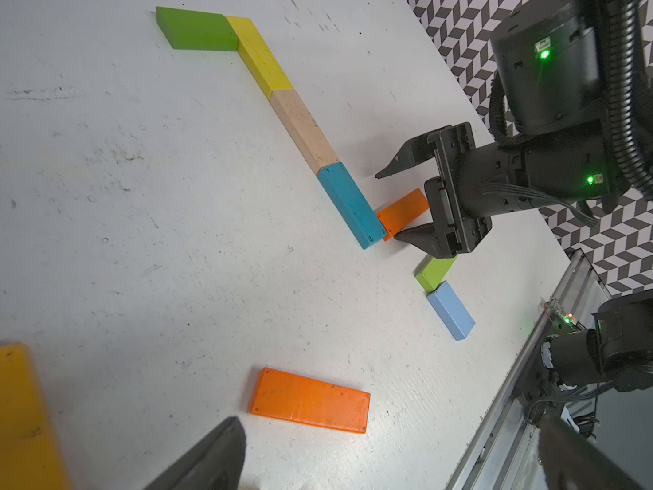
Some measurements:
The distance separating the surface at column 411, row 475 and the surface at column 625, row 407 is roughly 16 inches.
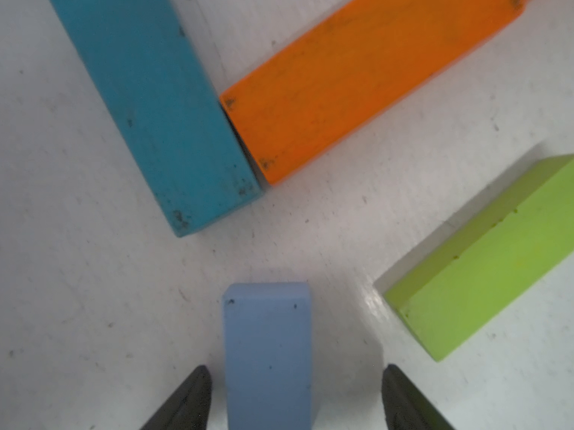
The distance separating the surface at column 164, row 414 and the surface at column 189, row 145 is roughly 3 inches.
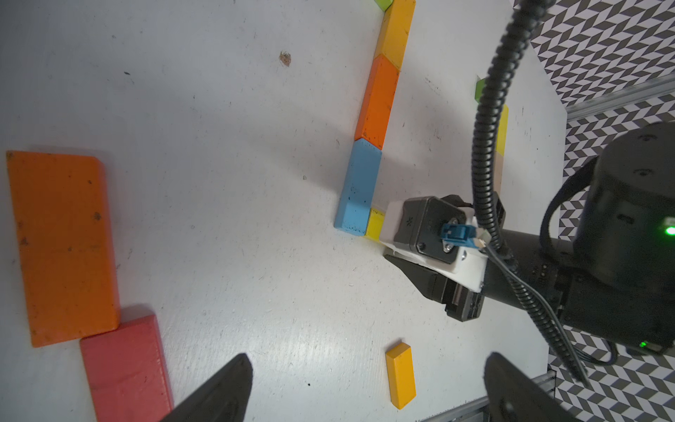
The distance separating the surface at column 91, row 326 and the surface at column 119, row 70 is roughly 5 inches.
